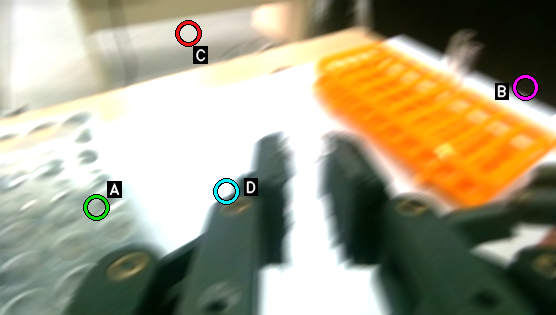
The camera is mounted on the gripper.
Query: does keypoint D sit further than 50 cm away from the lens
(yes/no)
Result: No.
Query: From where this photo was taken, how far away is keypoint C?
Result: 208.7 cm.
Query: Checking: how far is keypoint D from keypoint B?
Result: 108.0 cm.
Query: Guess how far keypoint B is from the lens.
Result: 94.9 cm.
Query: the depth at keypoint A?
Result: 18.4 cm.
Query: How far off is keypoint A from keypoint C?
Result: 216.1 cm.
